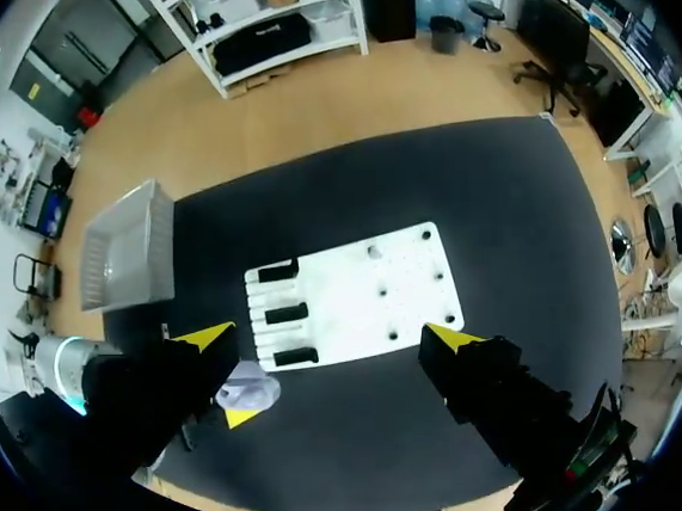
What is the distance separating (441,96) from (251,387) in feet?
5.50

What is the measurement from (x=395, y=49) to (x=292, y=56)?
786mm

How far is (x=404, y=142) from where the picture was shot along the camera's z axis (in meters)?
0.39

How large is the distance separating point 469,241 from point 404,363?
198mm

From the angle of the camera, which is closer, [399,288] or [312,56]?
[399,288]

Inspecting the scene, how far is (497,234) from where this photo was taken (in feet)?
1.09

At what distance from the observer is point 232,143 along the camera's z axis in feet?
4.72

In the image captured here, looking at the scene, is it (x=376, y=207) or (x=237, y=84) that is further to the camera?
(x=237, y=84)

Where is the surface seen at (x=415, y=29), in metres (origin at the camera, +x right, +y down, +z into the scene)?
(0.590, -1.753, 1.312)

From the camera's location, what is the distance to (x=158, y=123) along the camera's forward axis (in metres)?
1.71

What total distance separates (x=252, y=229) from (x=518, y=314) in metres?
0.44

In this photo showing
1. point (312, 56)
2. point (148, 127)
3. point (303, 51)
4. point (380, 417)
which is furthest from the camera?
point (148, 127)

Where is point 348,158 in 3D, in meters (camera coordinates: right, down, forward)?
(0.012, -0.162, 0.400)

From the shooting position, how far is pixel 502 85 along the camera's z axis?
1197 millimetres

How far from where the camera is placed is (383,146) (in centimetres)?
39.4

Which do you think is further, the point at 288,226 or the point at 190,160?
the point at 190,160

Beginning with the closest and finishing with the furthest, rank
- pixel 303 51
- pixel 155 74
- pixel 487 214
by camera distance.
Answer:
pixel 487 214
pixel 303 51
pixel 155 74

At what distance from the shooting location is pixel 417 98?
127.0 centimetres

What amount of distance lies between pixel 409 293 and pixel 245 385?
23.9 cm

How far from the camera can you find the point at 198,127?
5.095 feet

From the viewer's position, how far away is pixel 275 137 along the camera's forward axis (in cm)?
138.1

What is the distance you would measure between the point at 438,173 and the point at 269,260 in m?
0.30

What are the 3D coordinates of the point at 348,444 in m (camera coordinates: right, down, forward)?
(0.011, 0.285, 0.301)
